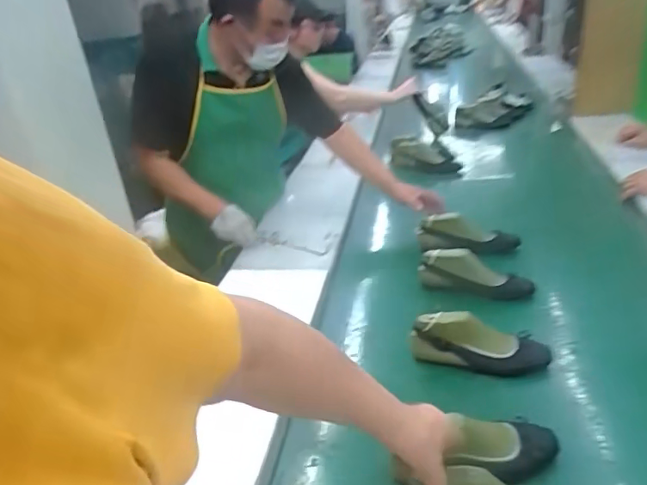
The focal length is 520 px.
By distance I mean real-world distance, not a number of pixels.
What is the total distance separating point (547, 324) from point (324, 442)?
0.533 m

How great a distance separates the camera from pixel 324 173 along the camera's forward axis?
1745 mm

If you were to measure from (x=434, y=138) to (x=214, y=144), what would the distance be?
123.1 cm

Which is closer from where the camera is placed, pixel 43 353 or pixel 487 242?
pixel 43 353

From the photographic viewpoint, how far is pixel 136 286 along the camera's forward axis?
27.7cm

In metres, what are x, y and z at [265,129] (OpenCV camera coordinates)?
(-0.165, -0.326, 1.509)

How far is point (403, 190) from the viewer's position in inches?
59.26

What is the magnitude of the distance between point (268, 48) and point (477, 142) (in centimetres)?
142.4

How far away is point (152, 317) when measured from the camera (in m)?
0.294

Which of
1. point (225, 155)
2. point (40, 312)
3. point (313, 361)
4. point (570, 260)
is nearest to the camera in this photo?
point (40, 312)

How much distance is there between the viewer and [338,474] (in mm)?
814

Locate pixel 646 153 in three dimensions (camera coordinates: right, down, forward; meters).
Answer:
(1.151, -0.318, 1.767)

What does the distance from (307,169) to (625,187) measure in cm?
101.0

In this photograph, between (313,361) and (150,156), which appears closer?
(313,361)

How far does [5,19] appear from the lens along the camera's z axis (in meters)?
0.795

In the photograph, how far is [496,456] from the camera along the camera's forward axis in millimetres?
754

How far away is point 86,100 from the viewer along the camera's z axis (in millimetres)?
868

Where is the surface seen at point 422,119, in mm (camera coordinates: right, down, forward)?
(467, -579, 2420)

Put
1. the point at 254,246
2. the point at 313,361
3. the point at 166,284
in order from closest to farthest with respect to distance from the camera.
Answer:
the point at 166,284 < the point at 313,361 < the point at 254,246

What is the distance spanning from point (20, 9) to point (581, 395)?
1086 mm

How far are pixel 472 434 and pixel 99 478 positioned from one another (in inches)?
26.35

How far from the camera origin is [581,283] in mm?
1201

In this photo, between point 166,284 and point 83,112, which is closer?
point 166,284
